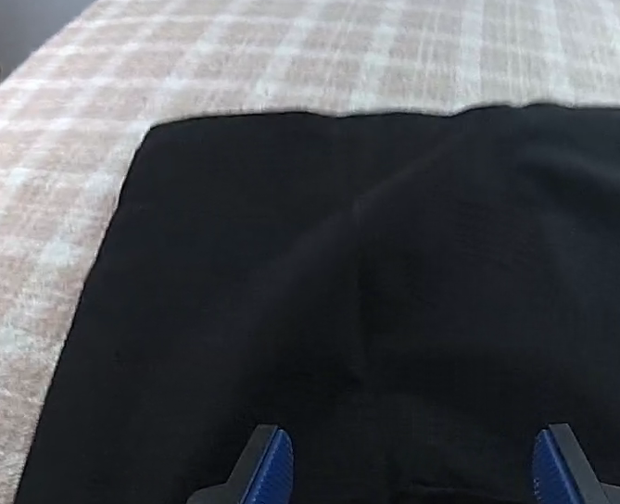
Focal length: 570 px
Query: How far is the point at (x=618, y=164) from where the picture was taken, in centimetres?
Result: ~19.4 centimetres
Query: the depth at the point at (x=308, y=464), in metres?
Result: ~0.128 metres
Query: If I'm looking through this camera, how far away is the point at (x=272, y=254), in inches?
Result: ~6.8 inches
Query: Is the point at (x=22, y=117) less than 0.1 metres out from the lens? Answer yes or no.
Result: no
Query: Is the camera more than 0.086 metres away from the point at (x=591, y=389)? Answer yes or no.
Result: yes
